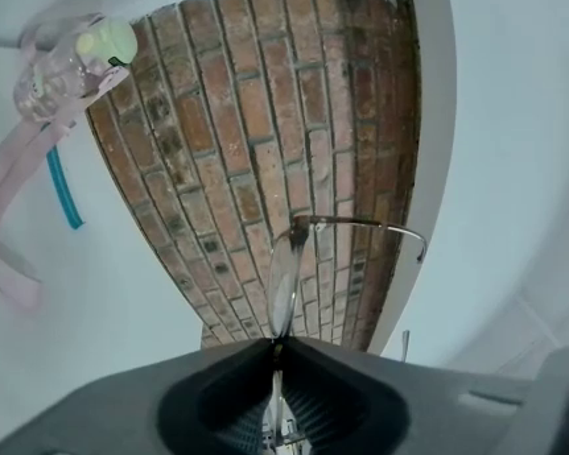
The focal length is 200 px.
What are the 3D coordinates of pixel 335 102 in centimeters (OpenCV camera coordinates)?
(10.7, -26.2, 37.7)

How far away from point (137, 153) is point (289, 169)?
1.042 ft

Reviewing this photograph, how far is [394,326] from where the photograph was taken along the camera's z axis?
27.64 inches

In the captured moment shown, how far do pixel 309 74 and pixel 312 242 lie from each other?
39.7cm

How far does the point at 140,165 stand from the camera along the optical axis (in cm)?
34.8

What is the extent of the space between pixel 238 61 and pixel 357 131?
0.28 m

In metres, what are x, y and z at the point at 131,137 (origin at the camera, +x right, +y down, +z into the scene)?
(-0.297, -0.183, 0.319)

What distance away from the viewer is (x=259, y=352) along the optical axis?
0.08 metres

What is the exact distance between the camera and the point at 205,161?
0.38 metres

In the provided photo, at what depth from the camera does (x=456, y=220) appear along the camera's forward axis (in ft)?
1.33

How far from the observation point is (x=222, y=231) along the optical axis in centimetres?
46.6

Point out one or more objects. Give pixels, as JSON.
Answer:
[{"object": "glasses", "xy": [287, 276]}, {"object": "teal stick", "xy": [64, 189]}, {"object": "pale yellow-green ball", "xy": [106, 42]}]

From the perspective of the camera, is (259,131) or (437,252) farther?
(437,252)

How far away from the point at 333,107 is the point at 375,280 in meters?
0.61

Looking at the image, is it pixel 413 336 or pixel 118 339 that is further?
pixel 413 336

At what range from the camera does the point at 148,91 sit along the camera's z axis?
0.29m

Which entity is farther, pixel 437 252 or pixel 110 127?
pixel 437 252

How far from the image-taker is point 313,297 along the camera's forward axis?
68.9 cm
